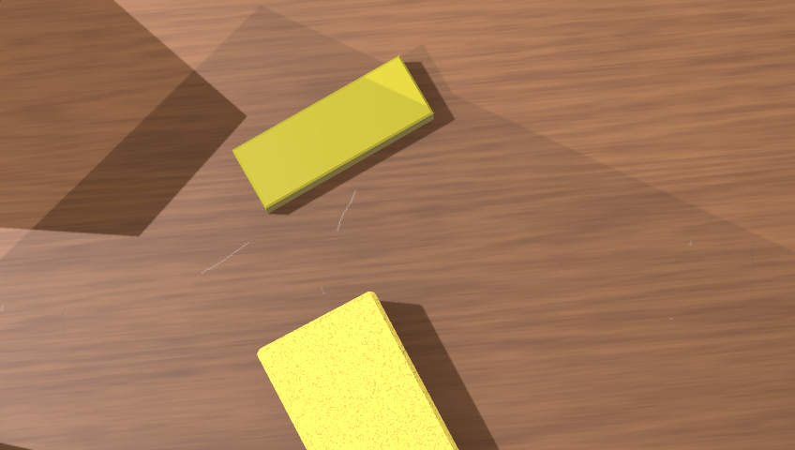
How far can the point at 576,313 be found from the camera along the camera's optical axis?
3.384 feet

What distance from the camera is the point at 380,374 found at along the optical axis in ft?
3.261

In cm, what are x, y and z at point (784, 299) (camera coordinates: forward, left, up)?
(103.2, -16.9, -3.3)

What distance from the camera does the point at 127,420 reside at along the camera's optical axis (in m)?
1.026

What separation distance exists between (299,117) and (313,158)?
1.9 centimetres

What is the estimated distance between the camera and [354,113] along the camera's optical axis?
3.375 ft

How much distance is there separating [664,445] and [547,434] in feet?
0.166

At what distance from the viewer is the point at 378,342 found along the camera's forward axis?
996mm

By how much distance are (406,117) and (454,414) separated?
0.131 m

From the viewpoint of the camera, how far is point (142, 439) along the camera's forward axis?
40.34 inches

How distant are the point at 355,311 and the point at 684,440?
15.5 cm

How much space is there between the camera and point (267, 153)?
1026mm

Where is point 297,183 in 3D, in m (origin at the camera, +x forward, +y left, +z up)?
(1.024, 0.043, 0.018)

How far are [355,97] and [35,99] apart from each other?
0.143 meters

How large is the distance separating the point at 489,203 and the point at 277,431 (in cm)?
13.6

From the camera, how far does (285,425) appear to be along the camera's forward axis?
102.5 centimetres

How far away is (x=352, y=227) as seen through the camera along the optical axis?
3.404ft

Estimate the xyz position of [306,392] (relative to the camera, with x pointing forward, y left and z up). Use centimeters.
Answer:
(99.3, 3.8, -7.0)
